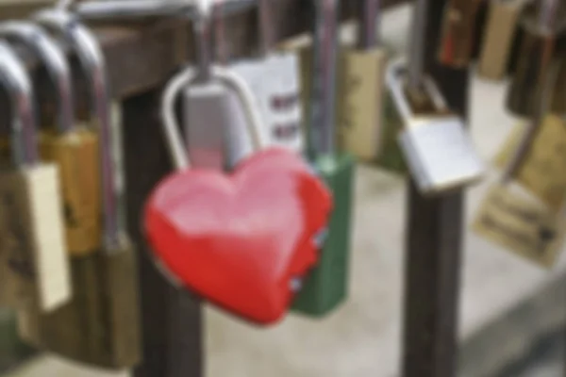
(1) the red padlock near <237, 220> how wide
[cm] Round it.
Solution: 5 centimeters
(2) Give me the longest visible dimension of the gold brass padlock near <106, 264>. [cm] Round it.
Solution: 10 centimeters
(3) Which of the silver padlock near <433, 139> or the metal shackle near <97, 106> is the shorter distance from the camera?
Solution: the metal shackle
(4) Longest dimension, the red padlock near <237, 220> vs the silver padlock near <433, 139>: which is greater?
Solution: the red padlock
